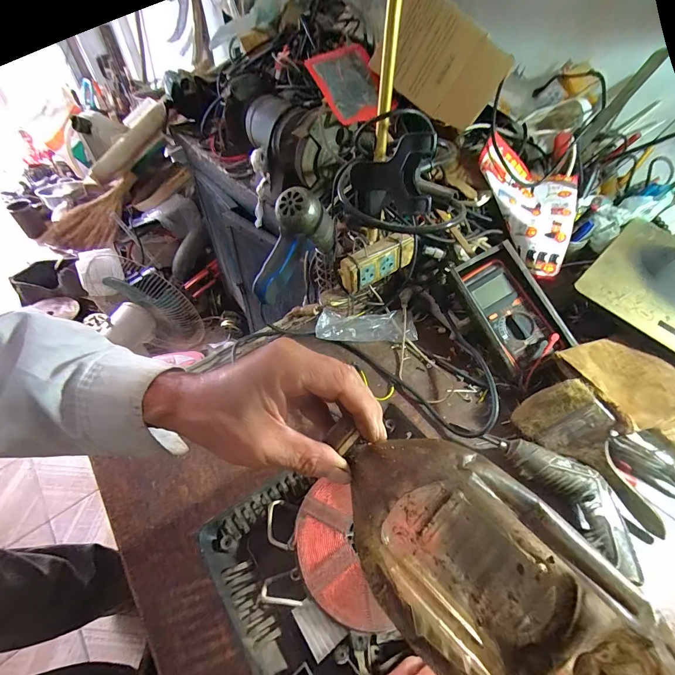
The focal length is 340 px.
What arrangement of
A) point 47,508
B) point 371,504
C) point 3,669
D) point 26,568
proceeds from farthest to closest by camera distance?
point 47,508
point 3,669
point 26,568
point 371,504

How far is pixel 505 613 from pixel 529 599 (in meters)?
0.019

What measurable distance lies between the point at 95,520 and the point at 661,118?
1.914 m

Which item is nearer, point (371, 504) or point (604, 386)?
point (371, 504)

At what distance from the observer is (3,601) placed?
0.508m

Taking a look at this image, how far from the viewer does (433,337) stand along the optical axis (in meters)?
0.620

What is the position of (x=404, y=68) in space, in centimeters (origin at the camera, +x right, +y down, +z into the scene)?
(11.6, -46.9, 58.7)

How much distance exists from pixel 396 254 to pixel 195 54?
0.704 metres

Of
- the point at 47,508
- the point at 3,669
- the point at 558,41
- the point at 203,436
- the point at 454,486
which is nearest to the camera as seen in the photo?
the point at 203,436

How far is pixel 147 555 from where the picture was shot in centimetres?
38.1

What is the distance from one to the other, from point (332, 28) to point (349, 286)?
58.9cm

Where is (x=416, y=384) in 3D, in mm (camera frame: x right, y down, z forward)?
(129, 77, 554)

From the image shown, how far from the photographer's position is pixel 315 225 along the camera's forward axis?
1.464 ft

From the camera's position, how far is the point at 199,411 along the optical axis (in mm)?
219

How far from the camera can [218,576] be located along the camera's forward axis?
1.087 ft

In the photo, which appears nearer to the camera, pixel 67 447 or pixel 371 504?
pixel 371 504

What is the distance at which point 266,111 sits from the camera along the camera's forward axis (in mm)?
710

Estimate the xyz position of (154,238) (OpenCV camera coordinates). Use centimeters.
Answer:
(-84.9, -46.2, 157.0)

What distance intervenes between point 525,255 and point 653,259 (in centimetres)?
38.1

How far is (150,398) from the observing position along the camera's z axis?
0.234 metres

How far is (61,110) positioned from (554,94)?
1995 mm

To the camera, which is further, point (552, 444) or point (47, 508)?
point (47, 508)

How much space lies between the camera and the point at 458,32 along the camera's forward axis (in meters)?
0.544
